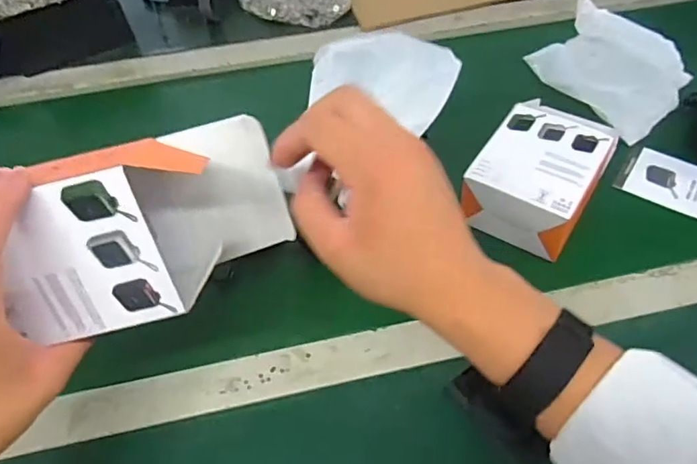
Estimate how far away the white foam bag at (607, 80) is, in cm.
59.1
